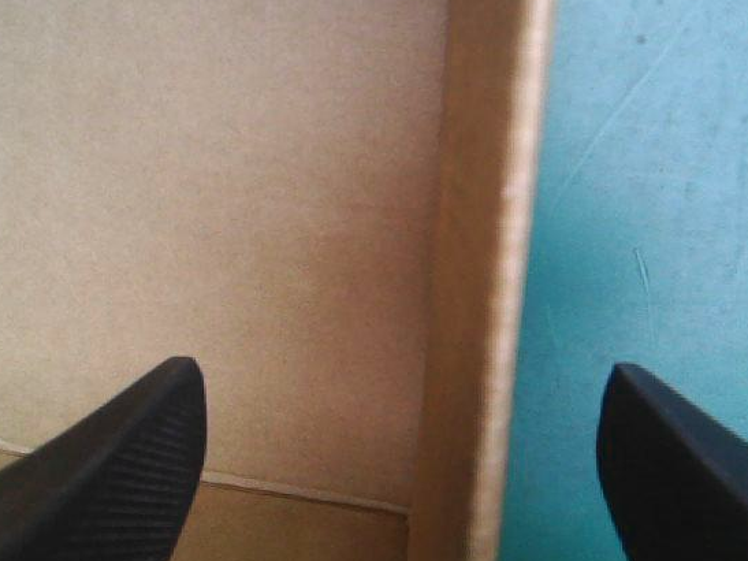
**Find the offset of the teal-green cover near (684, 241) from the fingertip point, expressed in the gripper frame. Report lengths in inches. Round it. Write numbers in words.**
Right three inches, up zero inches and forward two inches

